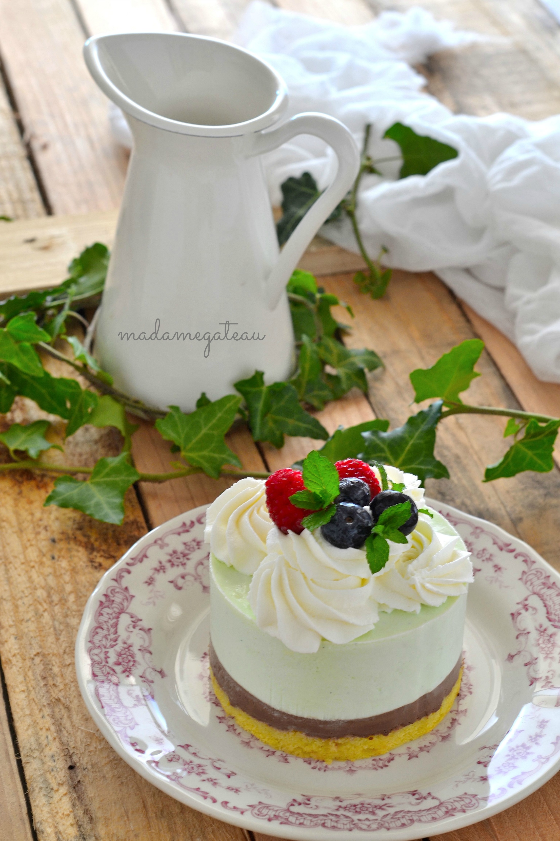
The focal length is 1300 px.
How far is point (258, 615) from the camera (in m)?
0.40
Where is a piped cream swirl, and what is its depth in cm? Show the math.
Location: (312, 592)
Edge pixels: (259, 567), (376, 621)
Size in the image = √((376 - 259)² + (621 - 567)²) = 129 px
Real size ≈ 4.0 cm
Depth = focal length × real size / size in the image = 1300 × 4.0 / 129 = 40.3 cm
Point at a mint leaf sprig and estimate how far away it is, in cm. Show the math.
Location: (317, 490)
Edge pixels: (312, 531), (319, 453)
Size in the image = √((319 - 312)² + (531 - 453)²) = 78 px
Real size ≈ 2.4 cm
Depth = focal length × real size / size in the image = 1300 × 2.4 / 78 = 40.0 cm
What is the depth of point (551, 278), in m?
0.61
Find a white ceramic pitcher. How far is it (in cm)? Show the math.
Location: (201, 218)
Edge pixels: (191, 409), (205, 39)
Size in the image = √((205 - 191)² + (409 - 39)²) = 370 px
Real size ≈ 14.6 cm
Depth = focal length × real size / size in the image = 1300 × 14.6 / 370 = 51.3 cm
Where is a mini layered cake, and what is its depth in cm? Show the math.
Location: (334, 609)
Edge pixels: (314, 452), (357, 758)
Size in the image = √((357 - 314)² + (758 - 452)²) = 309 px
Real size ≈ 9.6 cm
Depth = focal length × real size / size in the image = 1300 × 9.6 / 309 = 40.4 cm
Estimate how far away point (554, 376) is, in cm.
58.6
